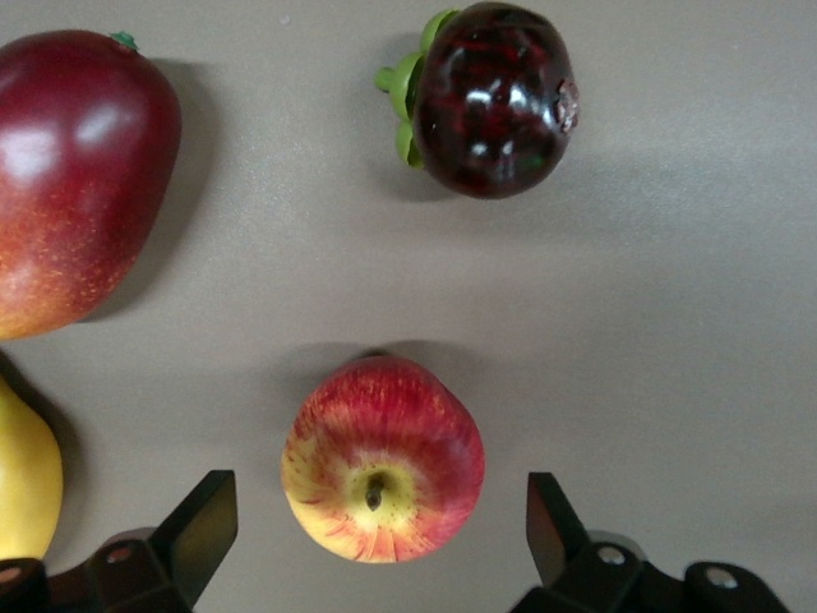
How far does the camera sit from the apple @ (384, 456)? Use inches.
6.5
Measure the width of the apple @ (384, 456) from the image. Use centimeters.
7.2
